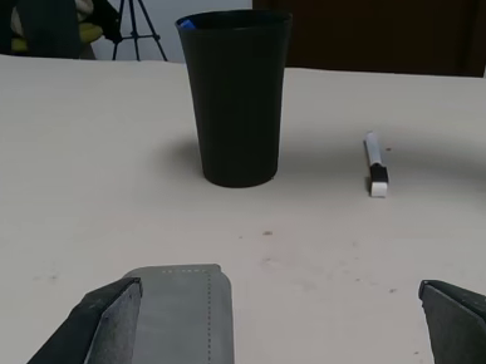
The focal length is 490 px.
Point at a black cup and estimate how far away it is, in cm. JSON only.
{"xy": [235, 49], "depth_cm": 31.1}
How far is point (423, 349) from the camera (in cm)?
22.8
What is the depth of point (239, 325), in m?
0.249
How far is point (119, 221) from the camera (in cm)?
34.2
